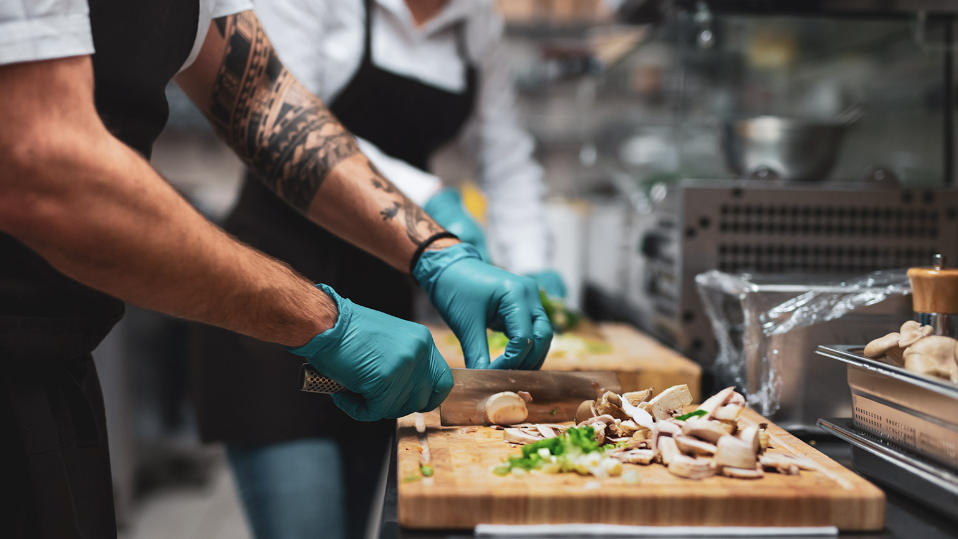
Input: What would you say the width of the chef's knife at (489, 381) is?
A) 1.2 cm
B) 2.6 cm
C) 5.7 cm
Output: C) 5.7 cm
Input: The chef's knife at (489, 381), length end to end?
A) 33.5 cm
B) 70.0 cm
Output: A) 33.5 cm
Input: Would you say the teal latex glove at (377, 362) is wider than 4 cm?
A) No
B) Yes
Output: B) Yes
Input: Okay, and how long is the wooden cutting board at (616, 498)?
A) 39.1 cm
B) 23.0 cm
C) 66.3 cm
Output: A) 39.1 cm
